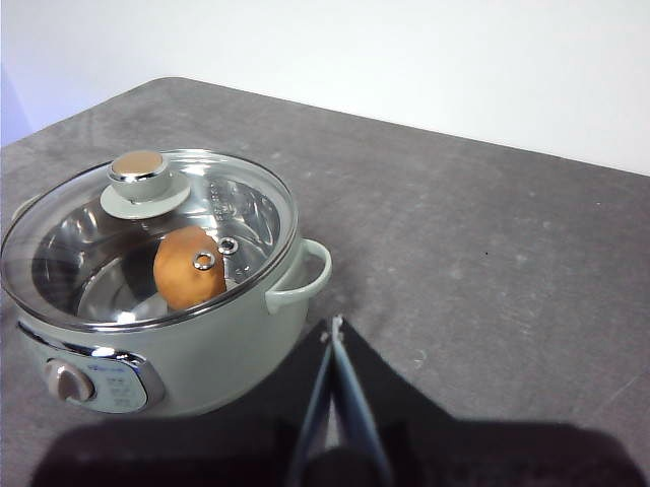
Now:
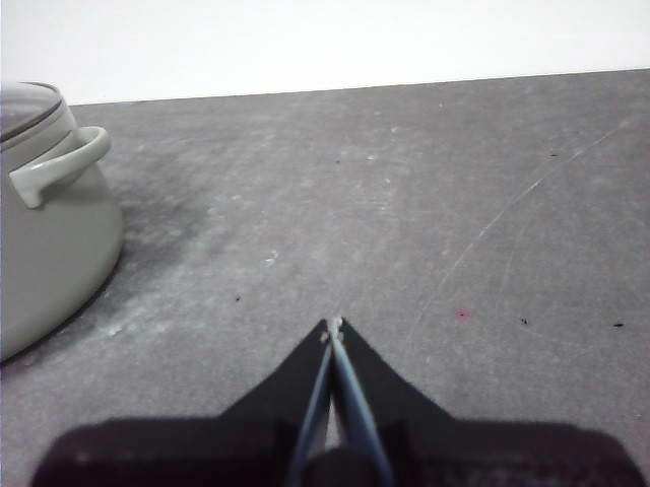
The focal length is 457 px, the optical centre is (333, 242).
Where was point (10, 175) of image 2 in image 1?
[266, 293]
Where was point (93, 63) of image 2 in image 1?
[273, 62]
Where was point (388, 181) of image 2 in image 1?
[533, 296]
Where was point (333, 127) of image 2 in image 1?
[486, 201]
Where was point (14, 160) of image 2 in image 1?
[270, 281]
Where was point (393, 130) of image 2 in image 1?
[545, 225]
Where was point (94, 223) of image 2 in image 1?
[298, 309]
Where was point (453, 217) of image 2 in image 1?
[589, 368]
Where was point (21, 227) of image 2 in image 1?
[261, 327]
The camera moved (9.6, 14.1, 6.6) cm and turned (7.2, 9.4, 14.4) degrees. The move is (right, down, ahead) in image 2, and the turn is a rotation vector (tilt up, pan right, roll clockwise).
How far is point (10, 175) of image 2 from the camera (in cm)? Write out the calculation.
Match in image 1: (266, 293)
Lens distortion: small
Without the rotation = (266, 293) rotated by (-7.2, -9.4, -14.4) degrees = (208, 381)
Parallax in y = 381 - 175 = 206 px
Pixels from centre = 381 - 242 = 139 px
Depth = (focal length * move down - pixels from centre * move ahead) / parallax = (457 * 14.1 - 139 * 6.6) / 206 = (6443.7 - 917.4) / 206 = 5526.3 / 206 = 26.8 cm
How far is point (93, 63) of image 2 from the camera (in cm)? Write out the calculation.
Match in image 1: (273, 62)
Lens distortion: small
Without the rotation = (273, 62) rotated by (-7.2, -9.4, -14.4) degrees = (162, 149)
Parallax in y = 149 - 63 = 86 px
Pixels from centre = 149 - 242 = -93 px
Depth = (focal length * move down - pixels from centre * move ahead) / parallax = (457 * 14.1 - (-93) * 6.6) / 86 = (6443.7 - (-613.8)) / 86 = 7057.5 / 86 = 82.1 cm
